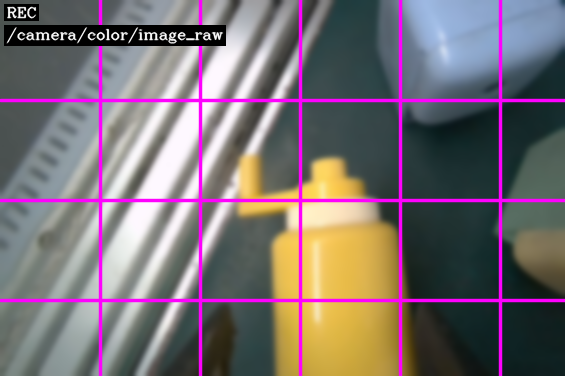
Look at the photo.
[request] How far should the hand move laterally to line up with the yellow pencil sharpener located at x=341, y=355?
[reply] For the yellow pencil sharpener located at x=341, y=355: 0.7 cm right.
